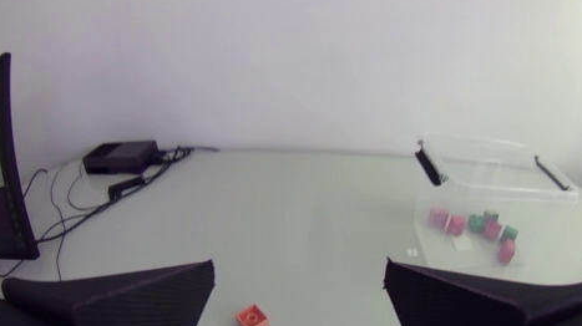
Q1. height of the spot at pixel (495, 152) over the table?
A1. It's 0.155 m up.

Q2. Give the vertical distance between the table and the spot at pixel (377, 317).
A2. Its height is 0.000 m.

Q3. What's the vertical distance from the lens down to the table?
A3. It's 0.340 m up.

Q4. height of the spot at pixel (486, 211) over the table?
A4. It's 0.134 m up.

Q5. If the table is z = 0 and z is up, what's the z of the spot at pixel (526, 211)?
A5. It's 0.137 m up.

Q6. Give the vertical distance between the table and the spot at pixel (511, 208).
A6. It's 0.143 m up.

